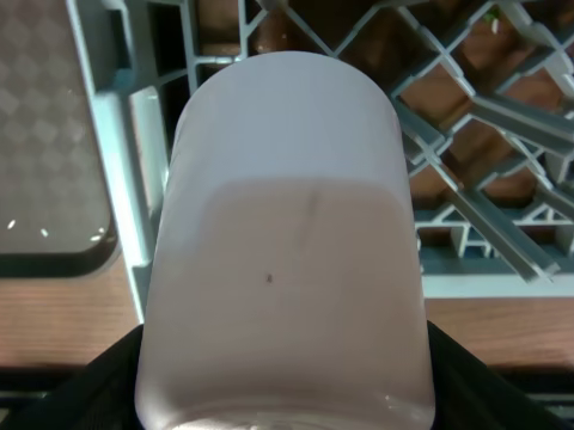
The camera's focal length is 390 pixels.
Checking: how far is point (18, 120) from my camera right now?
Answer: ~0.221 m.
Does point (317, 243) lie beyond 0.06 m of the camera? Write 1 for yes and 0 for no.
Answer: 1
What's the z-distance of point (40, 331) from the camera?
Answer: ~0.297 m.
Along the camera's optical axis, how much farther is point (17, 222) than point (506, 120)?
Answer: ~0.074 m.
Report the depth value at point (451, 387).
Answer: ~0.073 m.
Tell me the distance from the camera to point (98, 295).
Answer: ~0.280 m.
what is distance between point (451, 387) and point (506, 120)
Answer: ~0.144 m.
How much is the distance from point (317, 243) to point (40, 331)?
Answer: ~0.313 m.
